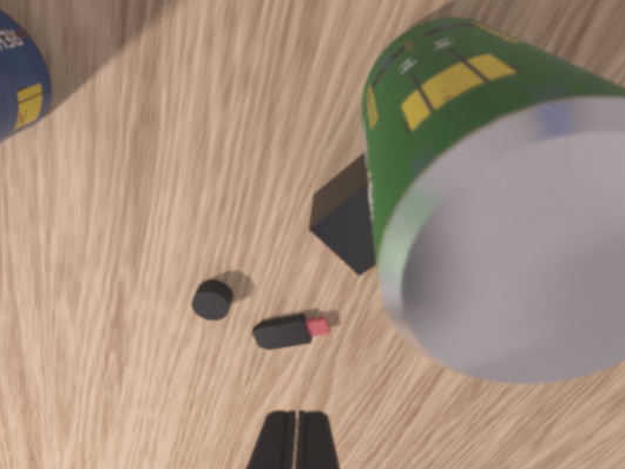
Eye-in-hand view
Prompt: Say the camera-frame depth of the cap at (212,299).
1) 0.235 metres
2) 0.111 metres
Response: 1

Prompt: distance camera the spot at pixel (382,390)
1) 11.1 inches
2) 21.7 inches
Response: 1

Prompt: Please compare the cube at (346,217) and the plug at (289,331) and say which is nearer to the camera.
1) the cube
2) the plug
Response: 1

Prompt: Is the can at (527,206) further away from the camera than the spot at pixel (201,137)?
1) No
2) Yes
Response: 1

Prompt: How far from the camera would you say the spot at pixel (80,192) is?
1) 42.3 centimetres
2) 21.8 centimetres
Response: 2

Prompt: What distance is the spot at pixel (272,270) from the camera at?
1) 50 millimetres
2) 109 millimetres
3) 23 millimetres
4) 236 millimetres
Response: 4

